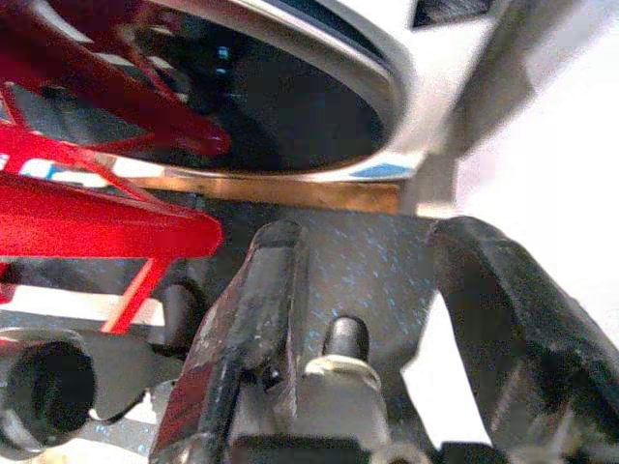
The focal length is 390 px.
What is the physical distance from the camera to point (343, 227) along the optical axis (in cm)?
64.8

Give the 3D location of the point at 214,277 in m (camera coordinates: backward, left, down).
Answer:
(-0.695, 0.172, 0.088)

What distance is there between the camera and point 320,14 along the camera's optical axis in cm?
21.0

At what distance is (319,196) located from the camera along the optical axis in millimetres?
721

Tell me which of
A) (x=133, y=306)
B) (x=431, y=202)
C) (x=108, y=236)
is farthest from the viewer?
(x=431, y=202)

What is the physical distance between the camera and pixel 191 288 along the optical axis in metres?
0.702

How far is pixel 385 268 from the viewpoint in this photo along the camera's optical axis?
0.632m

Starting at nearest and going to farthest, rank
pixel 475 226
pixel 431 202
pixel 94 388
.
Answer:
1. pixel 475 226
2. pixel 94 388
3. pixel 431 202

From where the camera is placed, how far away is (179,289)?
0.691 metres

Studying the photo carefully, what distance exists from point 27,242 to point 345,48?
1.235 ft

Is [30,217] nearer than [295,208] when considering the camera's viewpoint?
Yes

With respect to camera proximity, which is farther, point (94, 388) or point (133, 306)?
point (133, 306)

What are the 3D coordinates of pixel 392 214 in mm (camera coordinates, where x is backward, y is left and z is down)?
(-634, -131, -23)

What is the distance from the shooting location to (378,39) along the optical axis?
0.252m

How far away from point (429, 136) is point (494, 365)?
0.417 meters

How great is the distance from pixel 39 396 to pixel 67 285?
1.829ft

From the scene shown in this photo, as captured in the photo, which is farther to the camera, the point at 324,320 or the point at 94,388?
the point at 324,320

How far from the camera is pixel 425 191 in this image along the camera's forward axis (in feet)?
2.571

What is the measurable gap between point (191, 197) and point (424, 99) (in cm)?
51.7

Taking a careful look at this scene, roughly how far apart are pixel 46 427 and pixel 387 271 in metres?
0.472

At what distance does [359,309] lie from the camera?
2.090ft

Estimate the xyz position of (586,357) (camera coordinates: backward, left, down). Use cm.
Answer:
(-5.7, -4.0, 1.9)

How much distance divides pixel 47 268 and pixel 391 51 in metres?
0.833
